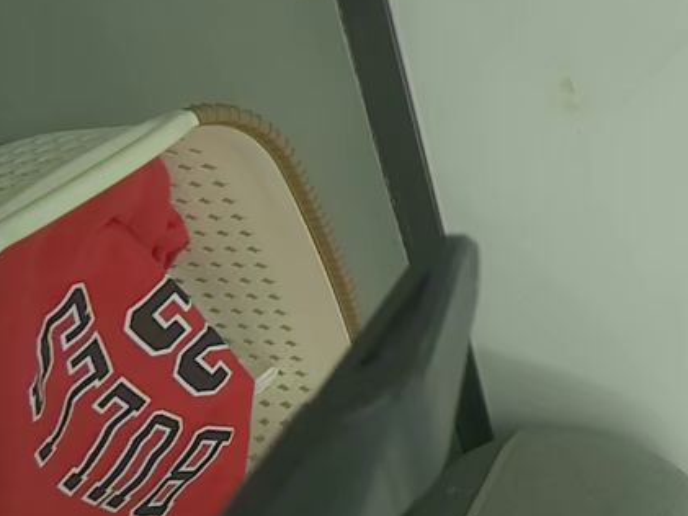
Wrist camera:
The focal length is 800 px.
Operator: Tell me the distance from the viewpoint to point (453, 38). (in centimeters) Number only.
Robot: 69
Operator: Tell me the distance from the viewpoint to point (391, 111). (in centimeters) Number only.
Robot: 76
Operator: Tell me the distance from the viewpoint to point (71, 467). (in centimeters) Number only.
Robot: 47
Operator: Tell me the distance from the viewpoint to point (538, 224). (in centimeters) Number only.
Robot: 74
